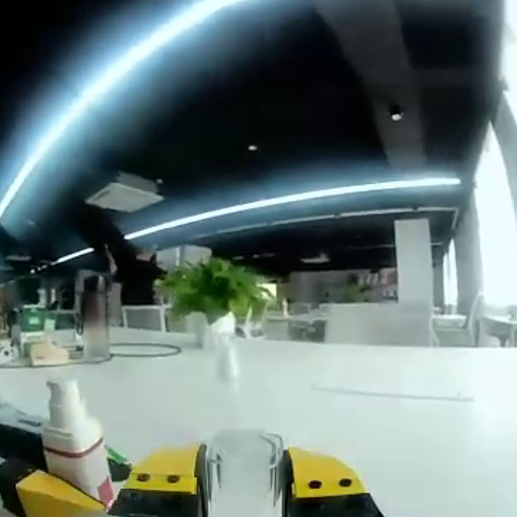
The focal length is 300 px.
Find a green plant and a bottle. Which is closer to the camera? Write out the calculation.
Green plant: pixel (216, 288), depth ≈ 93.1 cm
Bottle: pixel (74, 436), depth ≈ 11.4 cm
Comparison: 11.4 < 93.1
Closer: bottle
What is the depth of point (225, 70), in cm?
187.2
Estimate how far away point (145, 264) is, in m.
5.254
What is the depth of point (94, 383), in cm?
52.7
